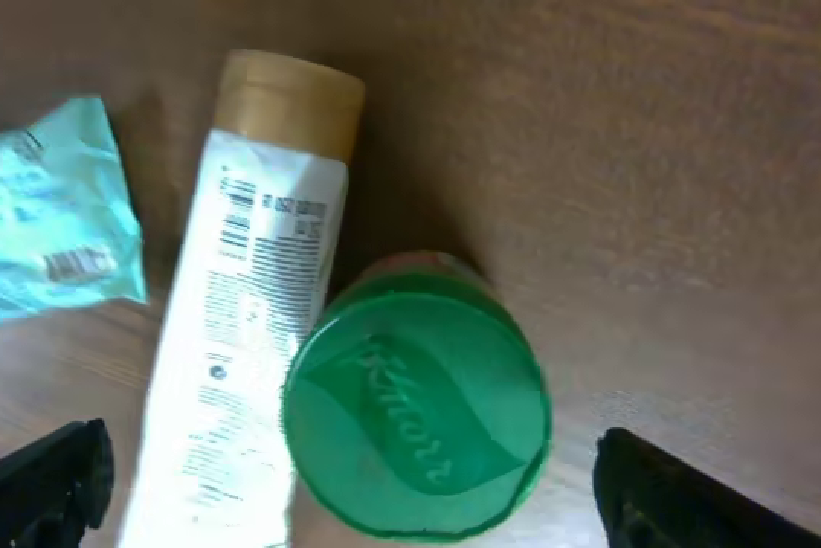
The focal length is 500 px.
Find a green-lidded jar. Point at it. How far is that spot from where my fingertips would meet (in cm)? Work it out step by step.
Where the fingertips would meet: at (339, 454), depth ≈ 9.5 cm
Green-lidded jar: at (417, 405), depth ≈ 11.9 cm
Forward = object depth − fingertip depth = 11.9 − 9.5 = 2.4 cm
Right of the fingertips ≈ 1.9 cm
Down from the fingertips ≈ -0.3 cm
Total distance = √(forward² + right² + down²) = √(2.4² + 1.9² + (-0.3)²) = 3.1 cm
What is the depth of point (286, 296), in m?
0.166
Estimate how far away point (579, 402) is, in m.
0.196
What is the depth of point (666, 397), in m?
0.190
